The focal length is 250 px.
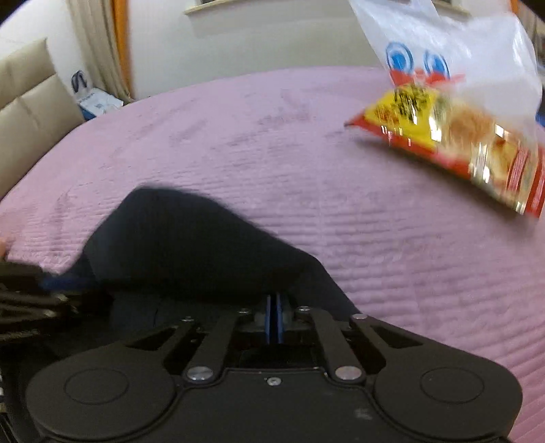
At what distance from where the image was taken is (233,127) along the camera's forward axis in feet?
1.239

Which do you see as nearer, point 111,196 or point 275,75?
point 111,196

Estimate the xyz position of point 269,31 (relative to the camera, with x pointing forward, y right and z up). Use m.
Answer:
(1.042, -0.029, 1.126)

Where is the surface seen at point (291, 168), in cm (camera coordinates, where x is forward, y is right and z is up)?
(26.7, 1.7, 7.5)

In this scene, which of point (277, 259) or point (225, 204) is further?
point (225, 204)

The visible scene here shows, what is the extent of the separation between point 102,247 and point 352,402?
187mm

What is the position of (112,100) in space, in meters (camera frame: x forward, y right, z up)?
(1.166, -1.010, 0.854)

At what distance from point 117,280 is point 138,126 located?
0.528m

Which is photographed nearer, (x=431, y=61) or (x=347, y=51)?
(x=431, y=61)

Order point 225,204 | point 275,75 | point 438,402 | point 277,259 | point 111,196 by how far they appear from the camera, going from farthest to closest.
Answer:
point 275,75, point 111,196, point 225,204, point 277,259, point 438,402

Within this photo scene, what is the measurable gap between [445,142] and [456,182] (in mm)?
45

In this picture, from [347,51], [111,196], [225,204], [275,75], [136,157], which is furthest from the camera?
[347,51]

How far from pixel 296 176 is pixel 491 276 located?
0.675 ft

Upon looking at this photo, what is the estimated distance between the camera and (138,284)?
155mm

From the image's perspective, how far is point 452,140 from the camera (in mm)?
204

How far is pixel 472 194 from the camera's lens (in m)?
0.202

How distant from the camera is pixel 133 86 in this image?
1.292 m

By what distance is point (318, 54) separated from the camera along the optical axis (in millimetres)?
1101

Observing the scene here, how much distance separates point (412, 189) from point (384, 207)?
4.4cm

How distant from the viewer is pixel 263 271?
141 mm

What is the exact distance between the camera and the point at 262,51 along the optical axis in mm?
1128

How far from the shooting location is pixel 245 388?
0.170 ft

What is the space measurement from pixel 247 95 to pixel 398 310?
55.2cm
